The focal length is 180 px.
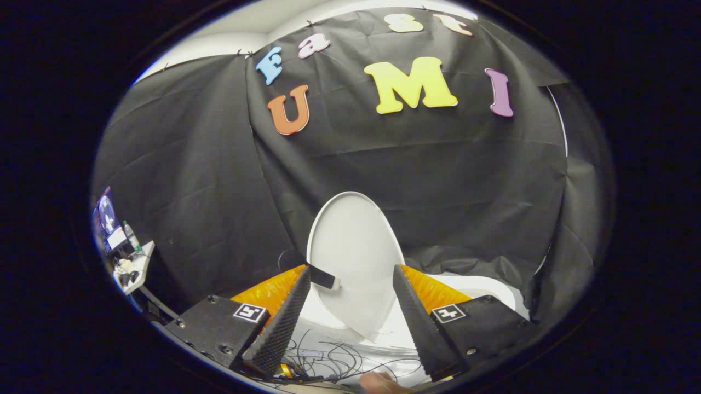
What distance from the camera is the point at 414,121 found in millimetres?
732

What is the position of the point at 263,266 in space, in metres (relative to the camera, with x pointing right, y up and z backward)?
(-0.659, -0.548, -1.056)

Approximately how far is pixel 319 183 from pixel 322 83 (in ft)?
2.288

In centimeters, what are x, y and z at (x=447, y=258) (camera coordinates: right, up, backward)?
(65.4, -47.9, -106.4)

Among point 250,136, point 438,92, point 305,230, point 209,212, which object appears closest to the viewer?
point 438,92

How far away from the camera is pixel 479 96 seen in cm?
52.7

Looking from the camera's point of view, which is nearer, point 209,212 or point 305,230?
point 209,212

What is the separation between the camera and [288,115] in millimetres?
902

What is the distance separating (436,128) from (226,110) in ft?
4.044

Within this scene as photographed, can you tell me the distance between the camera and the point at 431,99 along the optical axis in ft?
2.087

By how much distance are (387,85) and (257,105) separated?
33.38 inches

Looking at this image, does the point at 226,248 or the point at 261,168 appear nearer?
the point at 226,248

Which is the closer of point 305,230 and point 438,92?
point 438,92

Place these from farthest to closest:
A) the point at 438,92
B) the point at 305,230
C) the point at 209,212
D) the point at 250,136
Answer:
the point at 305,230 > the point at 250,136 > the point at 209,212 > the point at 438,92

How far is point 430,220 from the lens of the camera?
967 millimetres

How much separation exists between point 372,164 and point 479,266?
42.93 inches

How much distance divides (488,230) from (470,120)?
0.742 meters

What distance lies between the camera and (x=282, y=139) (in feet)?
3.255

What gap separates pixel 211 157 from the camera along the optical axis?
2.425 ft

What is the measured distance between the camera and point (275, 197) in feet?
3.712

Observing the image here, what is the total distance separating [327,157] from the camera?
3.189 feet

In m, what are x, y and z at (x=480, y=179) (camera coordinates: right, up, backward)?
(0.659, 0.121, -0.753)

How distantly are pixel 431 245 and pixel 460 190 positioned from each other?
47.7cm
